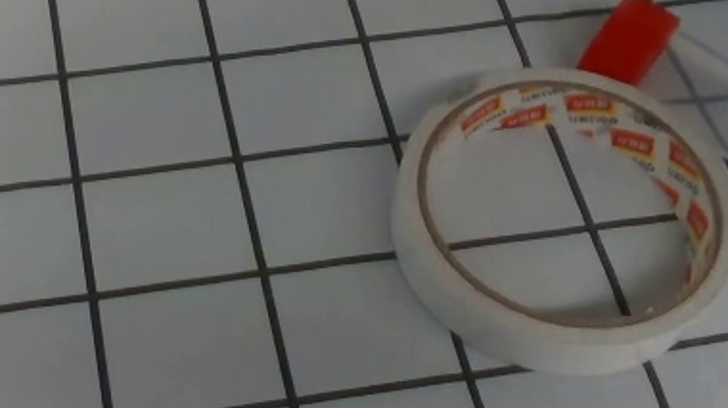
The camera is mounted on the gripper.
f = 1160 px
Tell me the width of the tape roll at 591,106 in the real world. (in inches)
~3.8 in
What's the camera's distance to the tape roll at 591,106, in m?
~0.364 m
